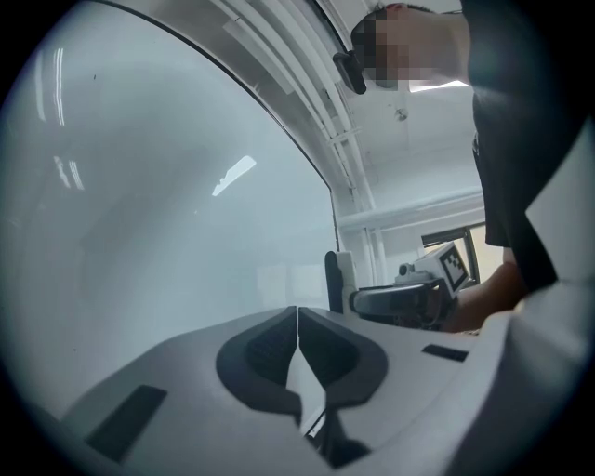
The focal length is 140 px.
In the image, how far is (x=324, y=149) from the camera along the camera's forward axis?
2.26 meters

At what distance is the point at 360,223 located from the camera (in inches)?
75.72

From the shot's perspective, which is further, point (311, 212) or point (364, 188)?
point (364, 188)

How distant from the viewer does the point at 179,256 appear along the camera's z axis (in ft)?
0.38

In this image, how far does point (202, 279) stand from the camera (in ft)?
0.43

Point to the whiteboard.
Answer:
(168,187)

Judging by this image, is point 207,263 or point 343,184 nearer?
point 207,263

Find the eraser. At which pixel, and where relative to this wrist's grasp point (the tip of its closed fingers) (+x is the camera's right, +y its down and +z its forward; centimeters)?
[340,279], offset (4.3, -0.4, 5.1)

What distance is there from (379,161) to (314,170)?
2584 mm

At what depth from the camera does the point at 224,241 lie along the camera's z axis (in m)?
0.17

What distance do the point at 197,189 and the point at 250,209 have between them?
0.09m

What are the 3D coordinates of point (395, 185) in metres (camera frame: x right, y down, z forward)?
(1.691, -0.918, 2.075)

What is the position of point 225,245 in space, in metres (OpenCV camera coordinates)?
(-0.092, 0.010, 0.166)

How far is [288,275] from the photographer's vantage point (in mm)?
264

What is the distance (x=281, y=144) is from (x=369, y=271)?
80.22 inches

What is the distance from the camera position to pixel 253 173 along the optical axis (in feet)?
0.78

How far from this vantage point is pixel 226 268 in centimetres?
16.1

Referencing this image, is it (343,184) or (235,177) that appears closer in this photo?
(235,177)

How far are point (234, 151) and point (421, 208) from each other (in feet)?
7.12
